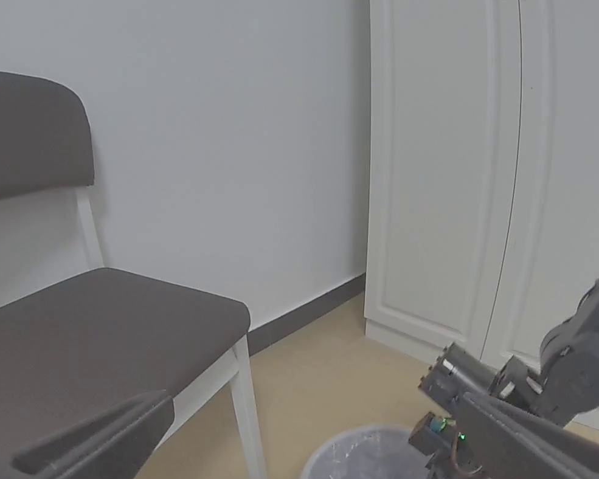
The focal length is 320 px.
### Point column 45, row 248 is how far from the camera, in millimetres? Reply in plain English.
Point column 45, row 248 is at a depth of 515 millimetres.

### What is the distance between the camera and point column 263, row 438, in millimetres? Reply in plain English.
Point column 263, row 438 has a depth from the camera of 667 millimetres.

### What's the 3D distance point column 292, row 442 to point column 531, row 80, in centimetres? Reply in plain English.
The distance of point column 292, row 442 from point column 531, row 80 is about 97.2 centimetres.

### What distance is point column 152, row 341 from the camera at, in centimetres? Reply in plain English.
Measured from the camera, point column 152, row 341 is 32.7 centimetres away.

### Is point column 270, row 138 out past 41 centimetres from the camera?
Yes

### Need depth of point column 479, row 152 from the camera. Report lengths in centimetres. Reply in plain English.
Point column 479, row 152 sits 65.1 centimetres from the camera.

